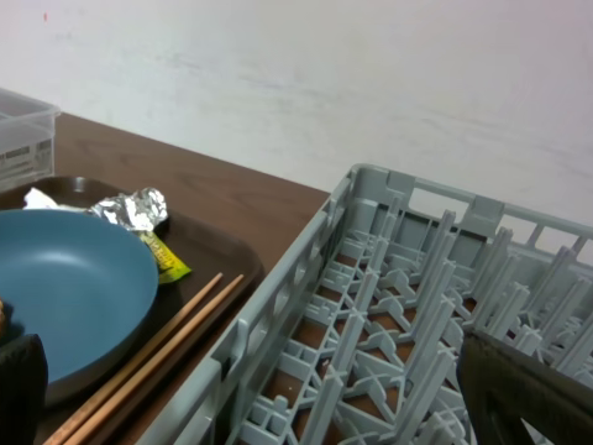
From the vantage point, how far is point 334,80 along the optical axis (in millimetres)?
574

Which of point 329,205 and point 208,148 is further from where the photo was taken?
point 208,148

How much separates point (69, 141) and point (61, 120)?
0.11 m

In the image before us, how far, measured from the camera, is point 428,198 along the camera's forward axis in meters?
0.60

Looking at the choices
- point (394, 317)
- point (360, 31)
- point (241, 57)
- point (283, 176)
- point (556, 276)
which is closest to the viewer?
point (394, 317)

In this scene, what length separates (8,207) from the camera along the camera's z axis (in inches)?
16.37

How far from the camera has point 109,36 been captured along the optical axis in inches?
25.42

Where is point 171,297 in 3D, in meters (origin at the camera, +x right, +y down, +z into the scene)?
(-0.114, 0.068, 0.355)

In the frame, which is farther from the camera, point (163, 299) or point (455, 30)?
point (455, 30)

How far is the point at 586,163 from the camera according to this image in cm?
53.5

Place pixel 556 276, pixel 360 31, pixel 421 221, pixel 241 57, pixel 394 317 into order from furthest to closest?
pixel 241 57 → pixel 360 31 → pixel 421 221 → pixel 556 276 → pixel 394 317

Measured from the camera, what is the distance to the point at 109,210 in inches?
15.61

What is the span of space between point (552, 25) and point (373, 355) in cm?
43.2

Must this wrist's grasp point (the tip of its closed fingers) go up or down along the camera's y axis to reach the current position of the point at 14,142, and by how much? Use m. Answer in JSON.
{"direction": "up", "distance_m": 0.122}

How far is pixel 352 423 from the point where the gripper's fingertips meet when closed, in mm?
205

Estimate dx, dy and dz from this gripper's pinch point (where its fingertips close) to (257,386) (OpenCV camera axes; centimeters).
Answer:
(-1.6, 7.6, 17.5)

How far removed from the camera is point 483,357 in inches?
3.35

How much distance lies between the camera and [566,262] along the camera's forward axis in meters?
0.41

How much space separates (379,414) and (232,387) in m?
0.12

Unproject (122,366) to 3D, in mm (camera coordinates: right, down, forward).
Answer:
(-125, 104, 278)

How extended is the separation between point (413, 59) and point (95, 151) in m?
0.49

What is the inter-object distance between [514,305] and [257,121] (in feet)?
1.45

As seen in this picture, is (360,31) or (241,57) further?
(241,57)

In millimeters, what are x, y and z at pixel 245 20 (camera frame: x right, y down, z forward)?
(-75, -294, 575)

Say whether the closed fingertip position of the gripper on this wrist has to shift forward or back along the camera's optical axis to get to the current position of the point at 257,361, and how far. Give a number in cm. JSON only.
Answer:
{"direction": "forward", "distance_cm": 15.5}

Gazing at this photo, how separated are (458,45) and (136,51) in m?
0.49

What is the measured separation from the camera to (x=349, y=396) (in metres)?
0.29
